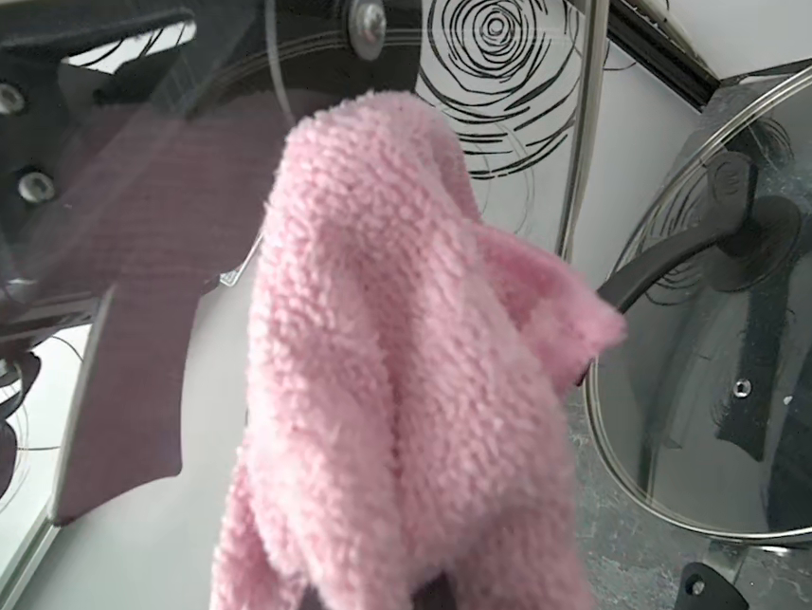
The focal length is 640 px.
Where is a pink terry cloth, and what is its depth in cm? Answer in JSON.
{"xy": [428, 333], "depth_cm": 8.8}
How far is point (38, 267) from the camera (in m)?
0.14
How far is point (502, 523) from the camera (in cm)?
8.4
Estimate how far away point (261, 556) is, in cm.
9.0
